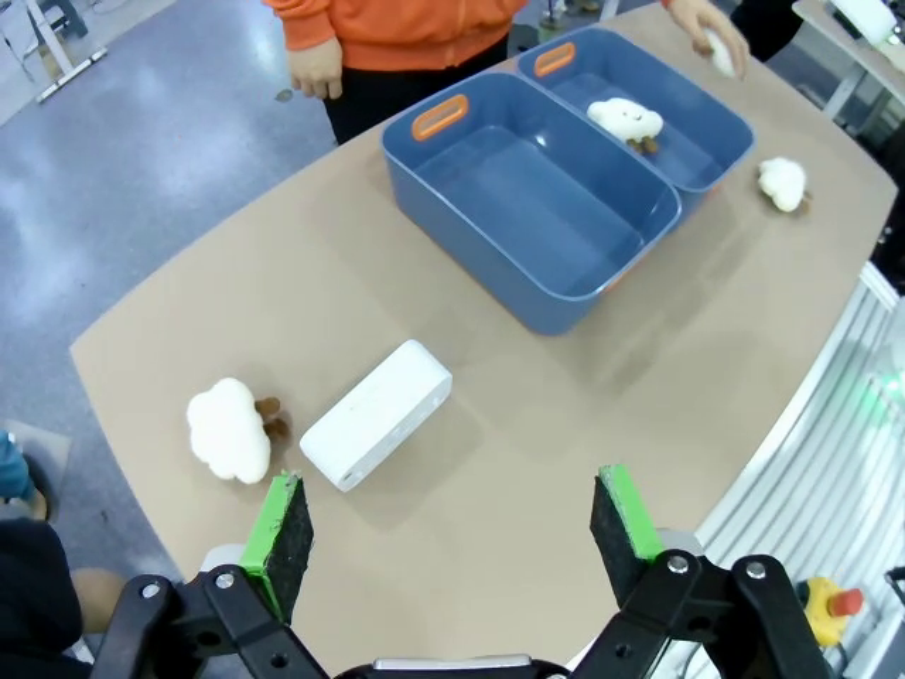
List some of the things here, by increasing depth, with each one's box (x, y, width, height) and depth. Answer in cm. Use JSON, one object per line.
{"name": "white rectangular box", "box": [300, 340, 152, 152], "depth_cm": 41.0}
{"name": "red emergency stop button", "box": [827, 588, 37, 29], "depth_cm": 43.8}
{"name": "blue plastic bin", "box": [383, 72, 297, 262], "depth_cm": 56.7}
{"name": "blue plastic bin", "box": [518, 27, 237, 191], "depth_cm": 60.9}

